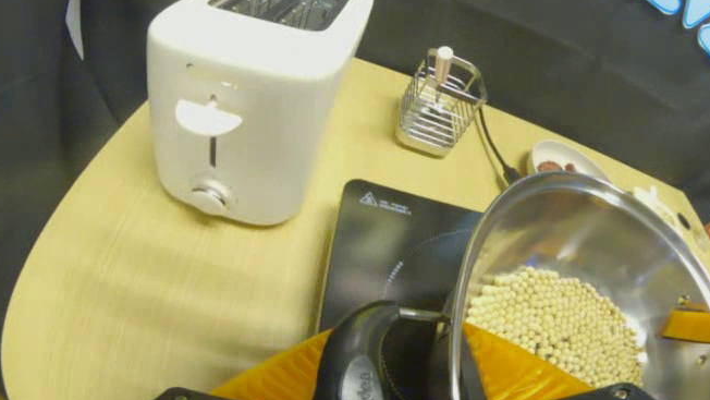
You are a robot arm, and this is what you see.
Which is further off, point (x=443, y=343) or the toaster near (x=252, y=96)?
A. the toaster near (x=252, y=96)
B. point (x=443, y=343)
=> A.
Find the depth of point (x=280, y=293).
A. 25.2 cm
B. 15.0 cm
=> A.
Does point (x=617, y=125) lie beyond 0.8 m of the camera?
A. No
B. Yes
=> A.
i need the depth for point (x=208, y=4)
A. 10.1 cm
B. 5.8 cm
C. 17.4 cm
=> C.
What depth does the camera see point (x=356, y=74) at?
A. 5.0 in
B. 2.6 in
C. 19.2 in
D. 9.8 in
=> C.
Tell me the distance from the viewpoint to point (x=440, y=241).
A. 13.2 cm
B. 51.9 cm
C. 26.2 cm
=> C.
